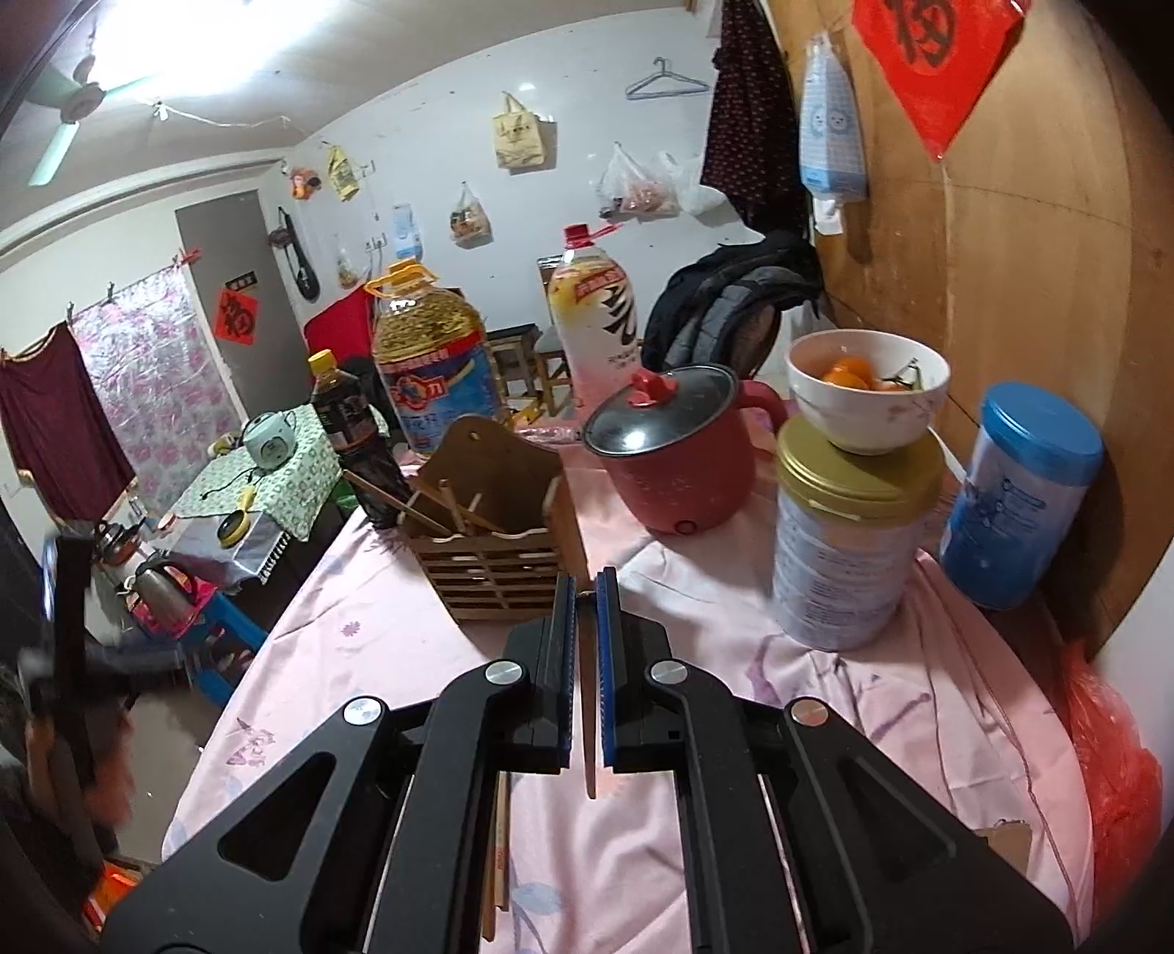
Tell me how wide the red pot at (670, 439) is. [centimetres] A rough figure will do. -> It measures about 18 centimetres.
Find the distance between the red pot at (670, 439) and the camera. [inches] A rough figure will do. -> The red pot at (670, 439) sits about 16 inches away.
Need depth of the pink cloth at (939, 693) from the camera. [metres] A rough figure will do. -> Approximately 0.24 metres.
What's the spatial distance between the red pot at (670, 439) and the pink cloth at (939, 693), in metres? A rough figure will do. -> About 0.32 metres, straight-line.
